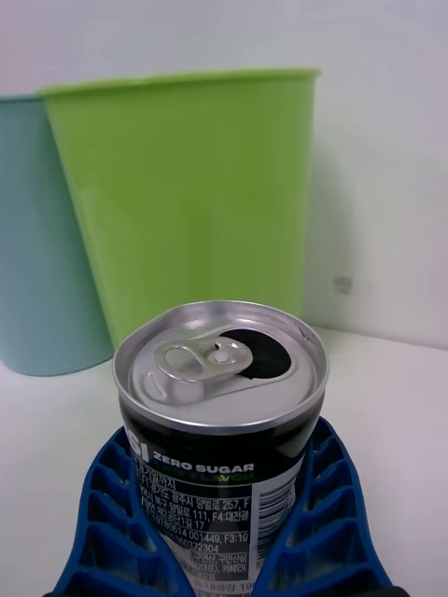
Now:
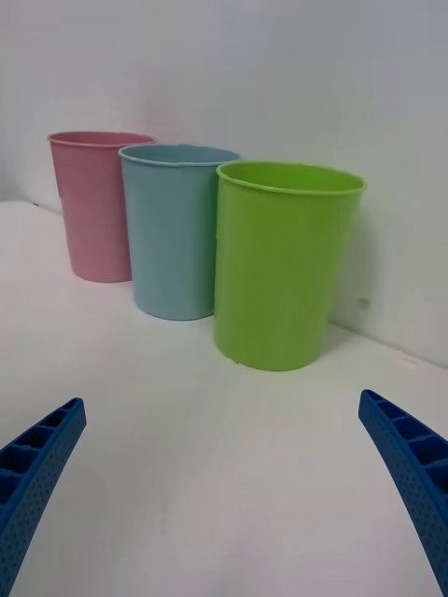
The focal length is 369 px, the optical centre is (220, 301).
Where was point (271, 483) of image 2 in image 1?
out of view
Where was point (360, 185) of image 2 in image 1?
[307, 79]
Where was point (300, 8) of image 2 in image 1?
out of view
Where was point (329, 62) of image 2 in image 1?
out of view
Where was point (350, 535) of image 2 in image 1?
out of view
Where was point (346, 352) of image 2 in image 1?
[335, 364]
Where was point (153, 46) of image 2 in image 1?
out of view
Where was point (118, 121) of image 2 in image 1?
out of view
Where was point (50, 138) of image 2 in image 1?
out of view
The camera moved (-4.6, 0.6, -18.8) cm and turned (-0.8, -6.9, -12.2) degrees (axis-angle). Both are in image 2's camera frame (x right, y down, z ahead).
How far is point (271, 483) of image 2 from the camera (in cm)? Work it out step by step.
Match in image 1: out of view, so can't triangulate
Depth by eye ≈ 32.1 cm
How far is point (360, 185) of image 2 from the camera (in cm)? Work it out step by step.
Match in image 1: (307, 79)
Lens distortion: small
Without the rotation = (307, 79) rotated by (0.8, 6.9, 12.2) degrees = (405, 91)
Parallax in y = 91 - 185 = -94 px
Pixels from centre = 91 - 301 = -210 px
Depth = (focal length * move down - pixels from centre * move ahead) / parallax = (369 * 0.6 - (-210) * (-18.8)) / (-94) = (221.4 - 3948) / (-94) = -3726.6 / (-94) = 39.6 cm
